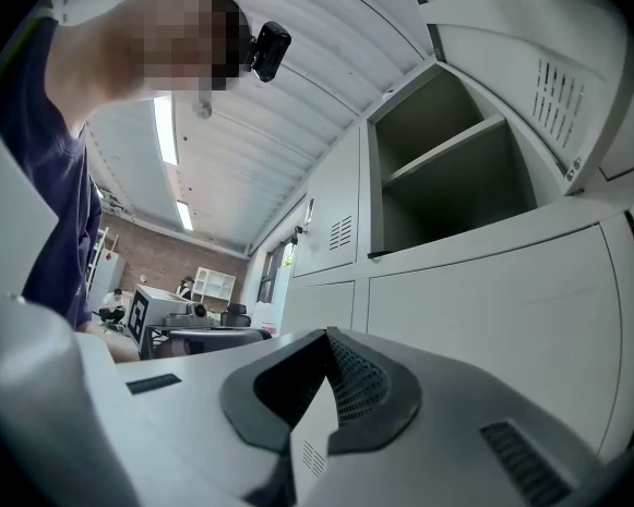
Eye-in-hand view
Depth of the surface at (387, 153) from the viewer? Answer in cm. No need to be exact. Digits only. 36
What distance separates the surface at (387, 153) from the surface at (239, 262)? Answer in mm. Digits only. 5079
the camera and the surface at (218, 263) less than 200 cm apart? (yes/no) no
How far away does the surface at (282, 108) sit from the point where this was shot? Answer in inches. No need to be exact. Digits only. 47
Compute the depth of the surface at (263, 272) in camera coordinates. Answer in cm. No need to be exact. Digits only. 414
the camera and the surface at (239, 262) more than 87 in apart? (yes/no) yes
